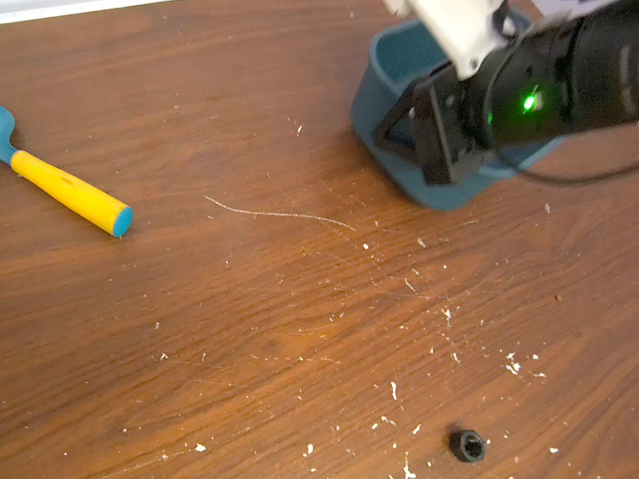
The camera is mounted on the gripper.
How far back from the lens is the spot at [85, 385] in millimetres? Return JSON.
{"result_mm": 224}
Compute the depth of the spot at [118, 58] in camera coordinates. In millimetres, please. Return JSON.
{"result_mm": 367}
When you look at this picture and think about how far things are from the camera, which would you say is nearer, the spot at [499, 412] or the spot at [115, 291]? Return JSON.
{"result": "spot at [115, 291]"}
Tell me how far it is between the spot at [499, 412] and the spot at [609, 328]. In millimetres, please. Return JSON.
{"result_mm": 164}
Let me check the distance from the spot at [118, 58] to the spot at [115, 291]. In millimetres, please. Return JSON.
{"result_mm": 242}
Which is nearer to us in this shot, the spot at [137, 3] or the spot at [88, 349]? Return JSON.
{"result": "spot at [88, 349]"}
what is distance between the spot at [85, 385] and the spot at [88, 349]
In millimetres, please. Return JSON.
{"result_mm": 24}
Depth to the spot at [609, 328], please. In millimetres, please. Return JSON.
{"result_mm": 416}
